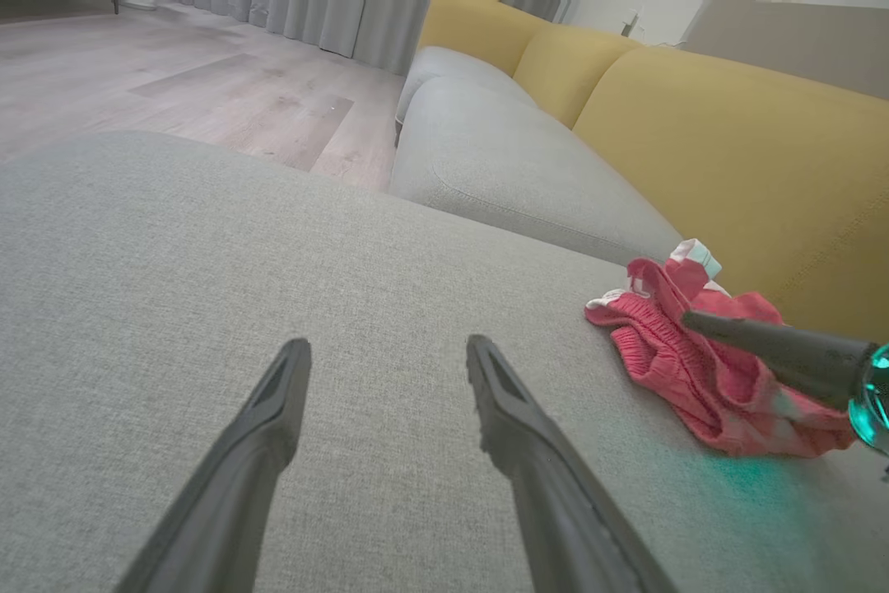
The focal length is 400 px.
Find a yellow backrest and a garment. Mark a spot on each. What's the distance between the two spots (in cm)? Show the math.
Yellow backrest: pixel (765, 155), depth ≈ 71.6 cm
Garment: pixel (743, 413), depth ≈ 23.9 cm
Offset across the image ≈ 60.5 cm
Depth offset = 71.6 − 23.9 = 47.7 cm
Distance = √(offset across the image² + depth offset²) = √(60.5² + 47.7²) = 77.0 cm
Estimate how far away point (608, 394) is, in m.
0.265
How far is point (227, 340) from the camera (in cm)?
21.7
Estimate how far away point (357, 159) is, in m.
1.564
